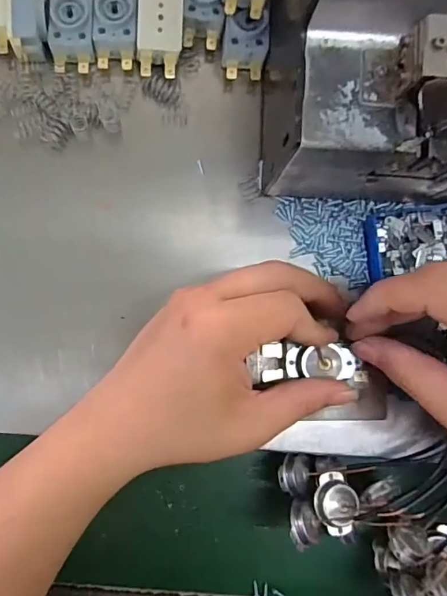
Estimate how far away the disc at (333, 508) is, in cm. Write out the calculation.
Endpoints: (336, 470), (336, 537)
Actual size ≈ 4.0 cm
Size in the image = 537 − 470 = 67 px
Focal length ≈ 460 px
Depth = focal length × actual size ÷ size in the image = 460 × 4.0 ÷ 67 = 27.5 cm
